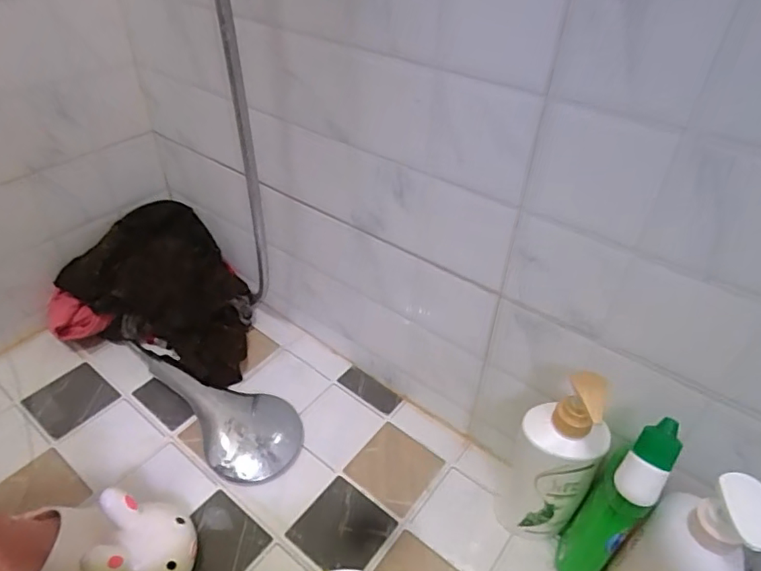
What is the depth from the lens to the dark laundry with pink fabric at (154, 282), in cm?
80.2
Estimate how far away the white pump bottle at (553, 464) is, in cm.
52.8
